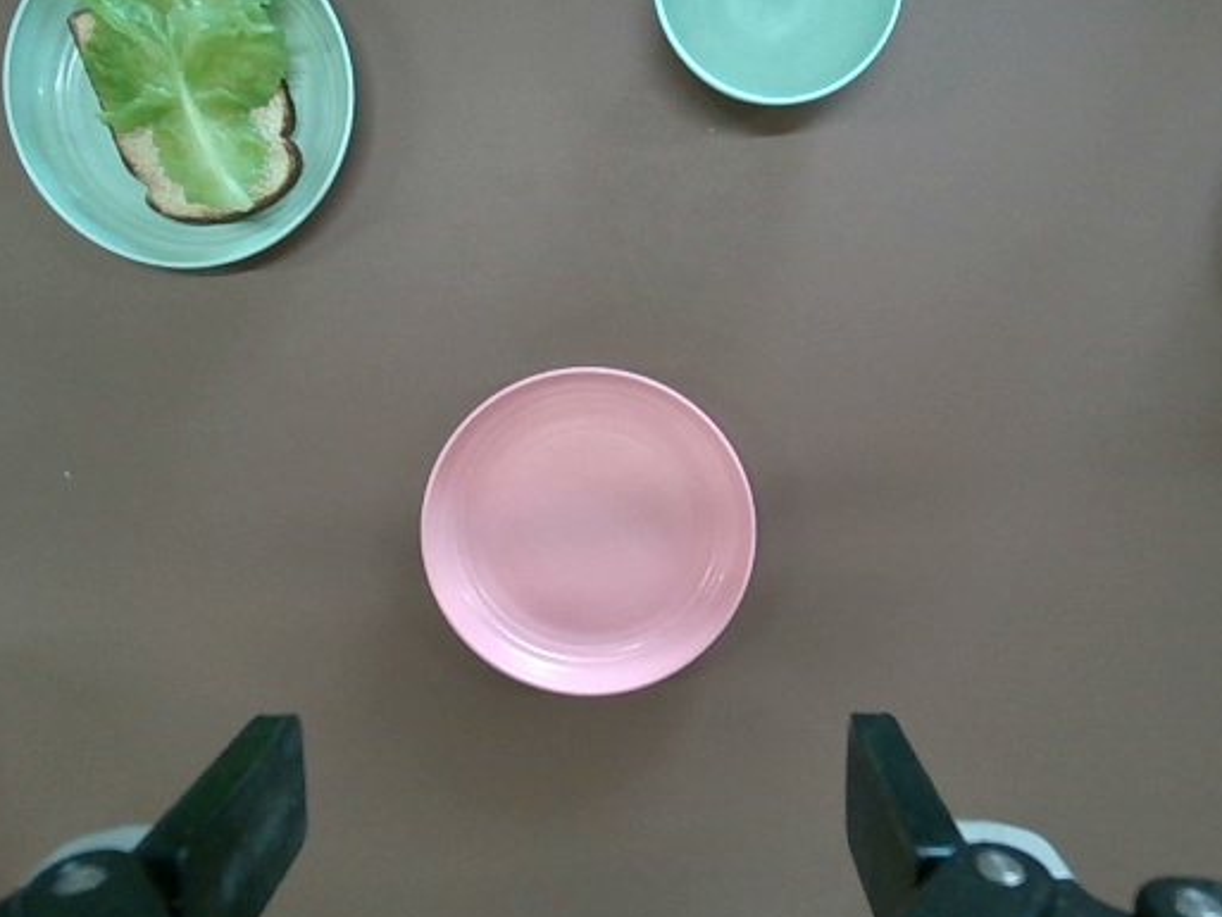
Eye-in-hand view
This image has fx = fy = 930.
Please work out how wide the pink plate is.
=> Around 19.6 cm across.
